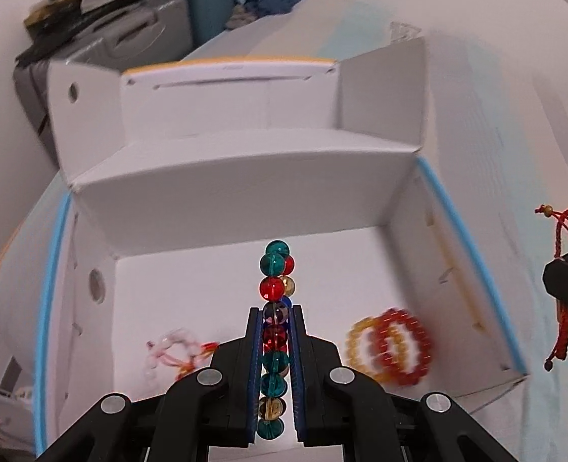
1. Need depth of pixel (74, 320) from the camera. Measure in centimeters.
About 20.1 centimeters.
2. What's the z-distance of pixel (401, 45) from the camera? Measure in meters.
About 0.280 meters from the camera.
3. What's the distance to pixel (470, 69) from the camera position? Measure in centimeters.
That's 74.4 centimeters.
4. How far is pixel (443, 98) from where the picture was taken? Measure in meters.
About 0.619 meters from the camera.
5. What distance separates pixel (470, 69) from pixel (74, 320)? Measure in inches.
~43.0 inches
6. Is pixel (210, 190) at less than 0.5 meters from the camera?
Yes
